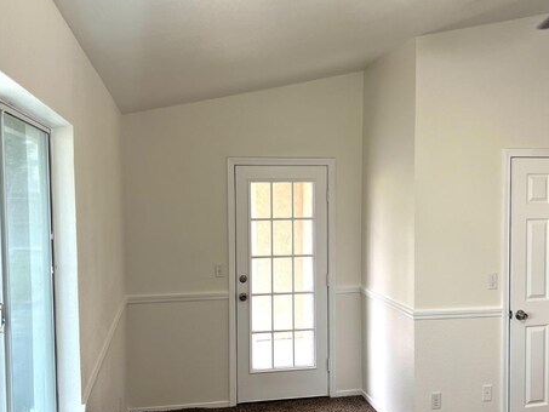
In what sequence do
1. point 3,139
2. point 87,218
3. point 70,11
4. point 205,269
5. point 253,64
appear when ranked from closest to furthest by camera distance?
point 3,139
point 70,11
point 87,218
point 253,64
point 205,269

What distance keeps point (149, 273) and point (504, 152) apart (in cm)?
273

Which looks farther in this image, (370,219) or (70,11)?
(370,219)

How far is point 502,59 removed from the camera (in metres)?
3.38

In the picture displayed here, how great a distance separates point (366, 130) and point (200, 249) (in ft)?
5.42

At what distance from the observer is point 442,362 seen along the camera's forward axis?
335 centimetres

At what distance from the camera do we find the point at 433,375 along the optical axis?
3.33m

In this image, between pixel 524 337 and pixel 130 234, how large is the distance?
295cm

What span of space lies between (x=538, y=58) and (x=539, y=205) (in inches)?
38.7

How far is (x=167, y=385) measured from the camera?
403cm

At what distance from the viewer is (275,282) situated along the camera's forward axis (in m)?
4.20

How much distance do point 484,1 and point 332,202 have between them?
1899 millimetres

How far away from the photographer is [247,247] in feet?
13.6

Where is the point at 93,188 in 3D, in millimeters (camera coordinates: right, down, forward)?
(-889, -85, 2545)

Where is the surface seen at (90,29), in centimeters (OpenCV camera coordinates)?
(-70, -67, 199)

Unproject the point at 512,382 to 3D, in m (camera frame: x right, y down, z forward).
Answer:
(1.61, 1.20, 3.39)

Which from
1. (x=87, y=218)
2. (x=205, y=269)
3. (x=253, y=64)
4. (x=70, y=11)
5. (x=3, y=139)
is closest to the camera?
(x=3, y=139)

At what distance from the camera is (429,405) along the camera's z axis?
10.9 feet

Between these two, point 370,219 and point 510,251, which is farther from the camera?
point 370,219

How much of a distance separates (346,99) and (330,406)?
2.50m

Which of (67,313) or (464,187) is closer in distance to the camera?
(67,313)

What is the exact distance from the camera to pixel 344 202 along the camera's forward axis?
4.26m

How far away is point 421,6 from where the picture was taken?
8.85ft
